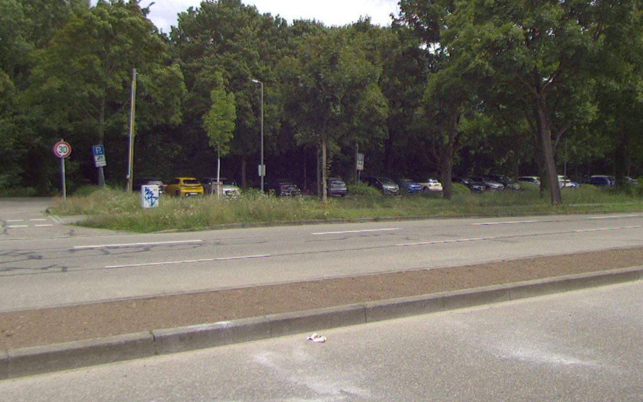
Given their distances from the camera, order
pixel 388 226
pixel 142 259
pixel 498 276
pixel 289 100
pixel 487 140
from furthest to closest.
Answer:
pixel 487 140, pixel 289 100, pixel 388 226, pixel 142 259, pixel 498 276

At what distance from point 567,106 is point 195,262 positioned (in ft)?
78.8

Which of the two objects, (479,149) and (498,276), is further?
(479,149)

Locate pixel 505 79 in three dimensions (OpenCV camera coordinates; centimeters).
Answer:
(857, -542, 2629)

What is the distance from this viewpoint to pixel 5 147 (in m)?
38.0

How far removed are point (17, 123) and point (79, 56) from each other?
16.2m

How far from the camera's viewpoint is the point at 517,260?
8.24 metres

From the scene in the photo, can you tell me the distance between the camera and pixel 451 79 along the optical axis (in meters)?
24.9

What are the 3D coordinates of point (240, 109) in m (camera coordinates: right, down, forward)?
(-5.67, -6.17, 39.51)

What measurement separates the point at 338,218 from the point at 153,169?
2653 cm

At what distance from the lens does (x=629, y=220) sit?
16.8m

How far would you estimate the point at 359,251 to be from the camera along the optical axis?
34.3 feet

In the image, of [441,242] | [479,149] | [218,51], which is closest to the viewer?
[441,242]

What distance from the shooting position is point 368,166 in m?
53.5

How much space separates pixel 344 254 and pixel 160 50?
32.7 meters

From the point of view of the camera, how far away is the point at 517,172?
6710 centimetres

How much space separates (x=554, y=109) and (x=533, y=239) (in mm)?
17918

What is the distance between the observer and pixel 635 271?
789 centimetres

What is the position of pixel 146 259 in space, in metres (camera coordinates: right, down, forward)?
(-2.93, 0.93, 9.58)

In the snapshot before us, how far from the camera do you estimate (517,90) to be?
25099mm

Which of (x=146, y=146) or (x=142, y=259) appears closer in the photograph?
(x=142, y=259)

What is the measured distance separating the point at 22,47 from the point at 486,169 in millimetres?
48168

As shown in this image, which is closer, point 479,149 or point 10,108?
point 10,108
